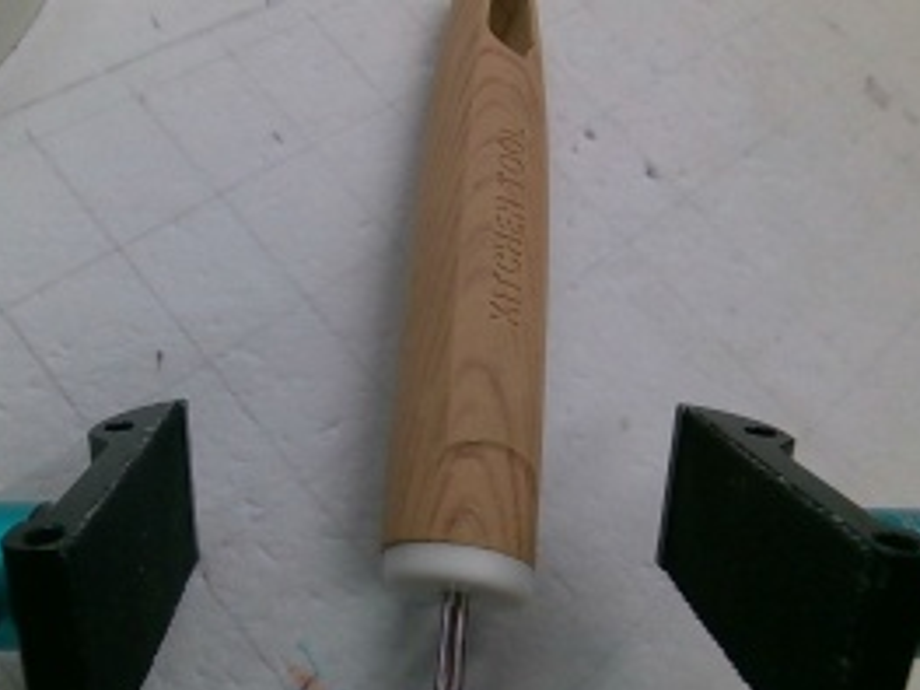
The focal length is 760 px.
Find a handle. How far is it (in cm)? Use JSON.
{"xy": [466, 422], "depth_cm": 10.0}
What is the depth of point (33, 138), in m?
0.123
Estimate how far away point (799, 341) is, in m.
0.143
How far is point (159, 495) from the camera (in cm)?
8.2
